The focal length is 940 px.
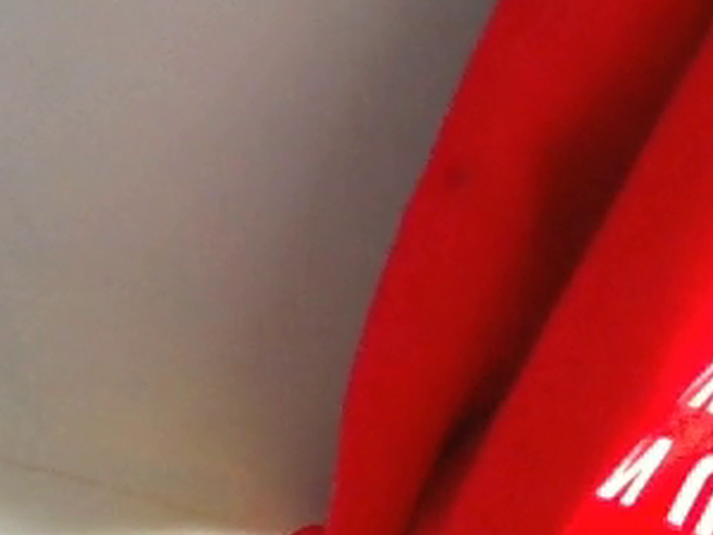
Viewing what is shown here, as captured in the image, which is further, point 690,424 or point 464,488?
point 690,424

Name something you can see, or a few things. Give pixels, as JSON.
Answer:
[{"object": "t-shirt", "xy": [616, 177]}]

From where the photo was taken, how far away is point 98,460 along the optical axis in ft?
0.289

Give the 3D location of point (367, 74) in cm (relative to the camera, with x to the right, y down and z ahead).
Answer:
(0.1, -1.5, 7.3)

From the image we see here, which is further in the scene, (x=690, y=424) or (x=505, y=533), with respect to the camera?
(x=690, y=424)

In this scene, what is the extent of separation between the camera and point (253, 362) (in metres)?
0.087

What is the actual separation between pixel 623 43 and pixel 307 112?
0.95 inches

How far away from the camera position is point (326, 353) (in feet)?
0.293

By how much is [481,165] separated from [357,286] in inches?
0.84

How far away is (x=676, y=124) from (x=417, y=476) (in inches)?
1.25

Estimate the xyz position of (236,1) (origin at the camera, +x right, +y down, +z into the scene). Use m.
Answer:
(-0.008, -0.019, 0.066)

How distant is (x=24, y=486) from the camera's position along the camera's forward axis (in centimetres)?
8.7

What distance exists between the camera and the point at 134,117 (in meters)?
0.069

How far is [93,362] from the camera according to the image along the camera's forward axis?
8.1 centimetres

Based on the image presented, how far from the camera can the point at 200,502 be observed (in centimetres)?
9.6

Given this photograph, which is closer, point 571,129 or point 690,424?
point 571,129

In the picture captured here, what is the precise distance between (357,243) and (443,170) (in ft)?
0.051

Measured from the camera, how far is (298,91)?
0.072 m
